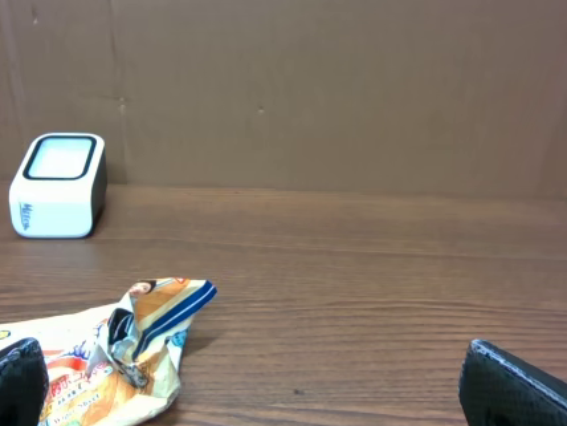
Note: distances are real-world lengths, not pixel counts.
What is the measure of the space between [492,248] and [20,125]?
25.28 inches

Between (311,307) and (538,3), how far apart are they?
0.479 meters

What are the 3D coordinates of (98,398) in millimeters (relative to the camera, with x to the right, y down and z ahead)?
(-111, 111, 250)

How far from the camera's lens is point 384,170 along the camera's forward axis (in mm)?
644

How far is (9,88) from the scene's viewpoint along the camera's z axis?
55.5 centimetres

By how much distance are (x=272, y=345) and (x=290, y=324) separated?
32 mm

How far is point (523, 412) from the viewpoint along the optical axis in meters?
0.078

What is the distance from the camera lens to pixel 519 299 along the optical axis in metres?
0.439

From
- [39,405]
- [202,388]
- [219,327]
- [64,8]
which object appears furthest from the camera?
[64,8]

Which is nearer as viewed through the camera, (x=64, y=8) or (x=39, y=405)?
(x=39, y=405)

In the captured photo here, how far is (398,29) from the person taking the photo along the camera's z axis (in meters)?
0.556

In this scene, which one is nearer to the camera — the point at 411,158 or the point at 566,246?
the point at 566,246

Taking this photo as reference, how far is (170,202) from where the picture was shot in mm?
578

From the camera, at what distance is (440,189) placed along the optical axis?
26.10 inches

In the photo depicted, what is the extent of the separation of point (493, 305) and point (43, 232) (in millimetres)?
479

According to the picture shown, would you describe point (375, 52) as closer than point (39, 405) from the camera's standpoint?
No

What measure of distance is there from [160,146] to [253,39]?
19.7cm

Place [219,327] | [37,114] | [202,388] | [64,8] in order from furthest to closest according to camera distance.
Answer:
[37,114] > [64,8] > [219,327] > [202,388]

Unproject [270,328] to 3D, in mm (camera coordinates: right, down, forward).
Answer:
(-11, 99, 373)

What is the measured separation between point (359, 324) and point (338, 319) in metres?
0.019

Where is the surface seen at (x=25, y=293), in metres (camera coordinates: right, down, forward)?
(-0.242, 0.076, 0.386)

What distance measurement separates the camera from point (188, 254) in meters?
0.468

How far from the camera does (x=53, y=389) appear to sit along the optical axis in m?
0.247
